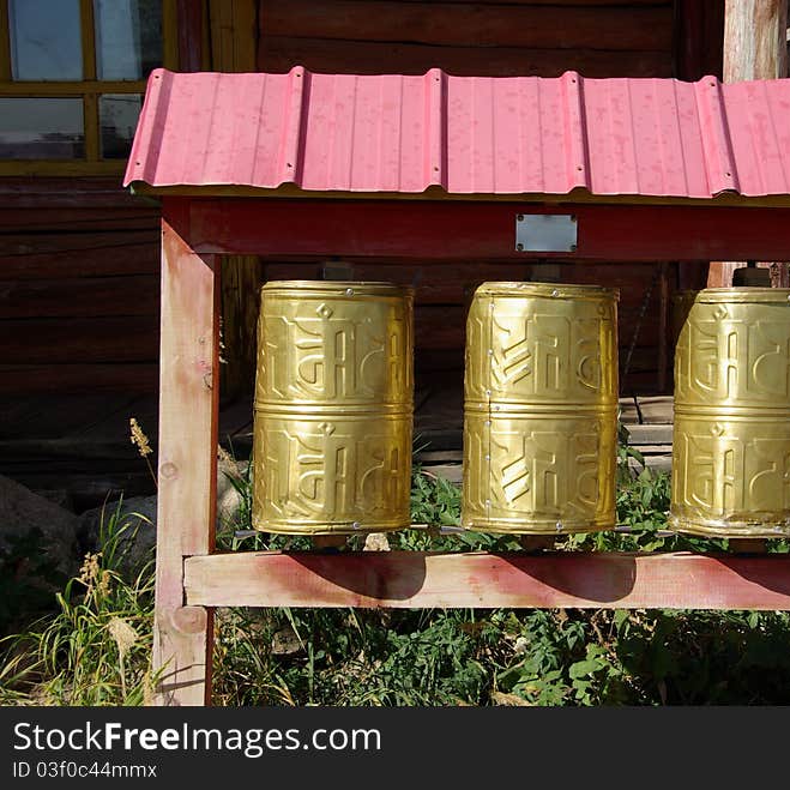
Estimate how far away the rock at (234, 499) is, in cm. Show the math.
Opposite edges: (229, 459), (226, 531)
True size ≈ 27.7 cm
Apparent size = √((229 − 226)² + (531 − 459)²) = 72 px
Focal length ≈ 1220 px
Depth = focal length × true size ÷ apparent size = 1220 × 27.7 ÷ 72 = 469.4 cm
